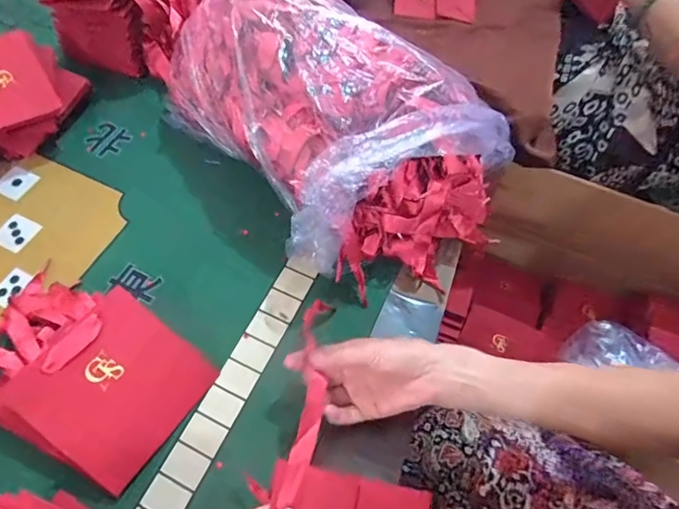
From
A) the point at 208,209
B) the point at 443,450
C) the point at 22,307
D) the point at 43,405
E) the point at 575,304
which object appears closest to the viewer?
the point at 43,405

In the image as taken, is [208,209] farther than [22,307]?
Yes

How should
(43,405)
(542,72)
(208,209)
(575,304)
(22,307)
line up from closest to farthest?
(43,405), (22,307), (208,209), (542,72), (575,304)

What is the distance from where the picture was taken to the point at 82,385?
0.434 metres

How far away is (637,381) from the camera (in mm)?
417

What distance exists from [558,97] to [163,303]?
29.48 inches

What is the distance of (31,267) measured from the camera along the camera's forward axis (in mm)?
537

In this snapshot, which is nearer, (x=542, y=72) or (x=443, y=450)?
(x=443, y=450)

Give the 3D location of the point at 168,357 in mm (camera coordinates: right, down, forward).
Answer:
(-174, 104, 477)

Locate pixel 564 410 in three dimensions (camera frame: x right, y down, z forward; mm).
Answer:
(193, 134, 422)

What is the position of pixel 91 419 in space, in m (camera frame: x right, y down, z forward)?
(-0.228, 0.151, 0.429)

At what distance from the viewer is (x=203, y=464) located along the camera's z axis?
0.452m

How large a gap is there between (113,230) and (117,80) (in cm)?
25.1

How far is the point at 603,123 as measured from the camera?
85.4 centimetres

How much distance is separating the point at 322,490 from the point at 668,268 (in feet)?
2.411

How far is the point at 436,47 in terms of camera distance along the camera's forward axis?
2.662 feet

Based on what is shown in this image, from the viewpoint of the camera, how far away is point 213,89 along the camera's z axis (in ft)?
1.776

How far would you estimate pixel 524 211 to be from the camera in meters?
0.872

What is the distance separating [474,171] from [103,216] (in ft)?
1.471

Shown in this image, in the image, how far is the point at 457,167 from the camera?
510mm

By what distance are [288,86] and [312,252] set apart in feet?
0.582

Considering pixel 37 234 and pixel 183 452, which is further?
pixel 37 234

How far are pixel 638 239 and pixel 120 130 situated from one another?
0.828m
